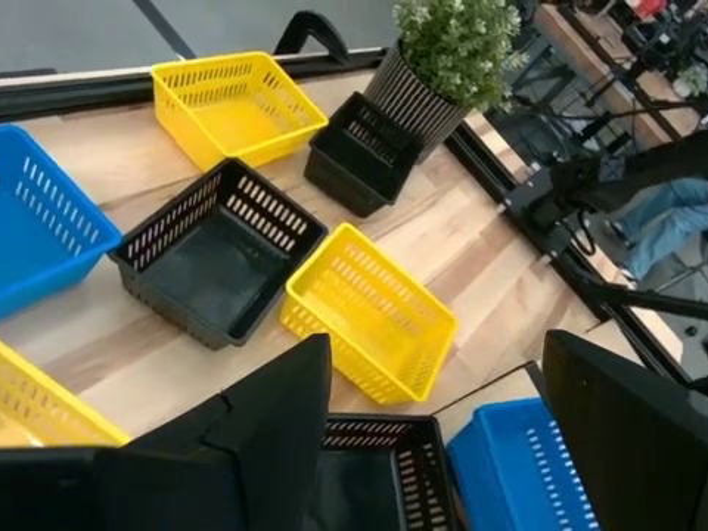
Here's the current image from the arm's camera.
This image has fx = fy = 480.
Question: What's the distance between point (22, 67) and point (581, 463), in cm? Number only.
Answer: 181.3

Question: Estimate how far from the lens point (254, 301) is. (Unit: cm) Number only.
Answer: 43.6

Question: Point (102, 132) nearer to the lens than point (536, 105)? Yes or no?
Answer: Yes.

Question: What's the depth to point (239, 152), in cm? Number only.
Answer: 45.6

